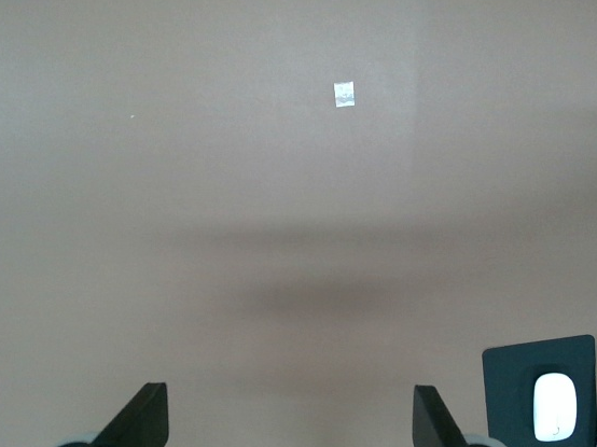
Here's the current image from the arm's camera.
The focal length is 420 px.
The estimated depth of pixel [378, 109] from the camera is 54.0 centimetres.
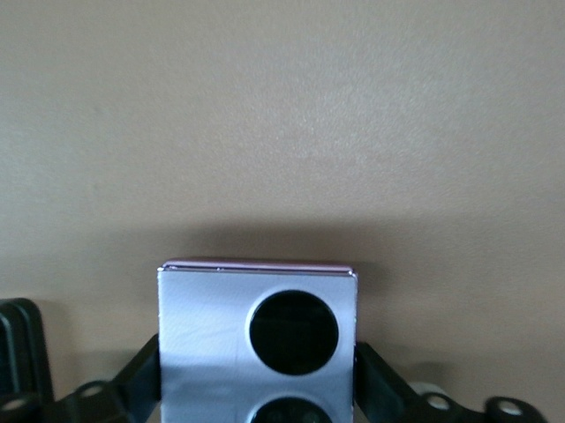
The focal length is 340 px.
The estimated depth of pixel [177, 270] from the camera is 12.5 centimetres.
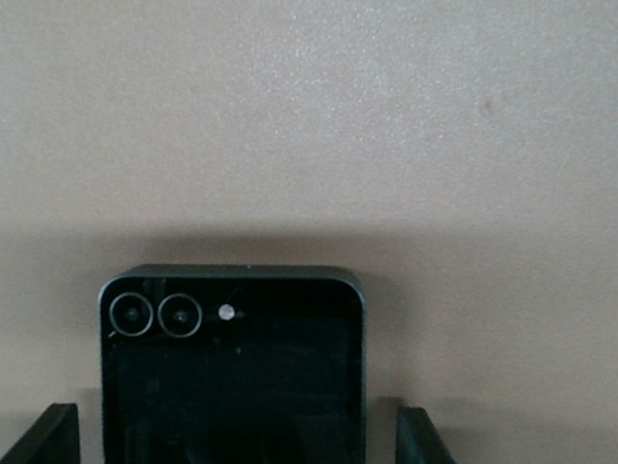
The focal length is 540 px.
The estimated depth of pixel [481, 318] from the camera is 15.3 centimetres.
